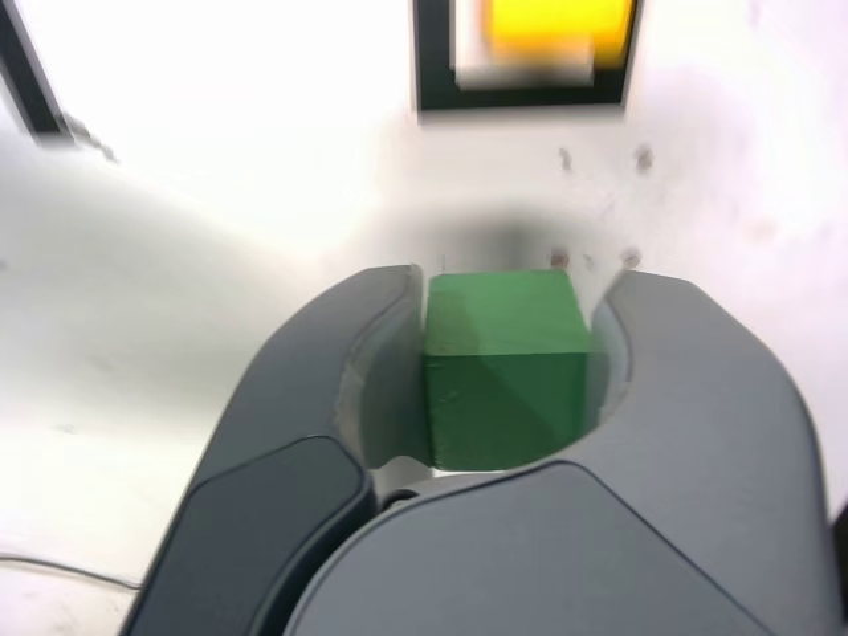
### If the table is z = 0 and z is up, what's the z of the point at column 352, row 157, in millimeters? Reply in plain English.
Measured up from the table, the point at column 352, row 157 is at 0 millimeters.

